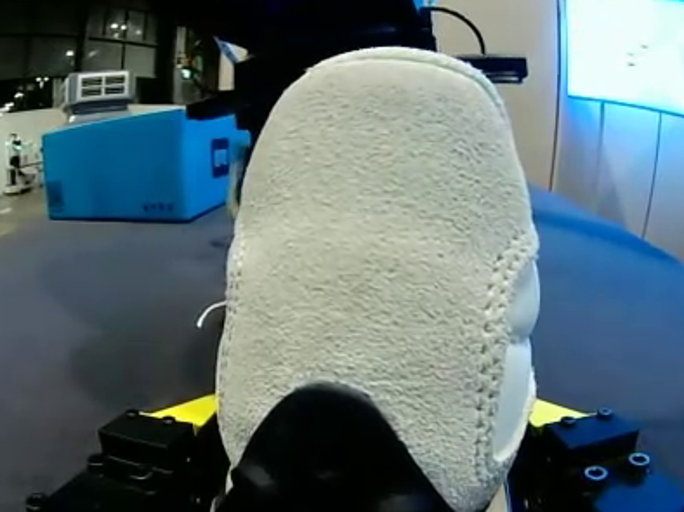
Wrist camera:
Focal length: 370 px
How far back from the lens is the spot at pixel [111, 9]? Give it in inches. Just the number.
161
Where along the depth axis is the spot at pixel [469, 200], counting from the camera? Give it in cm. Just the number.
6
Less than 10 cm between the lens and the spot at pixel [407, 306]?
Yes
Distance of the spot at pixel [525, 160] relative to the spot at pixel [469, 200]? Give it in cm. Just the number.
223
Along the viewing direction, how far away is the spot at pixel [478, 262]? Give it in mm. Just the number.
63
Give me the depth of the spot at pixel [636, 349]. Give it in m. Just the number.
0.17
